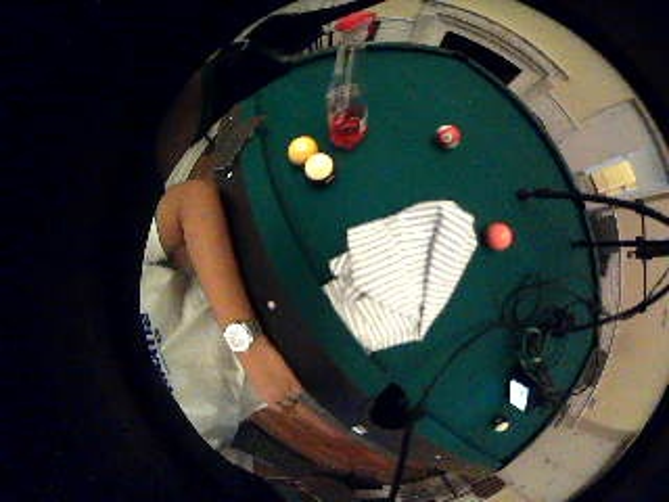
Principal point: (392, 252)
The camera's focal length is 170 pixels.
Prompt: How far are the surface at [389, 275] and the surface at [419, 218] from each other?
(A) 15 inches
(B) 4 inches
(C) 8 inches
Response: B

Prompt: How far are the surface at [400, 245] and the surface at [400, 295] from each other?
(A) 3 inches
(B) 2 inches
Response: A

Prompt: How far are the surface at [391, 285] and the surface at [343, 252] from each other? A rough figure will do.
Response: 4 inches.

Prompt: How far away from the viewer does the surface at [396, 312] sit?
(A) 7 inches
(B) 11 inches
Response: B

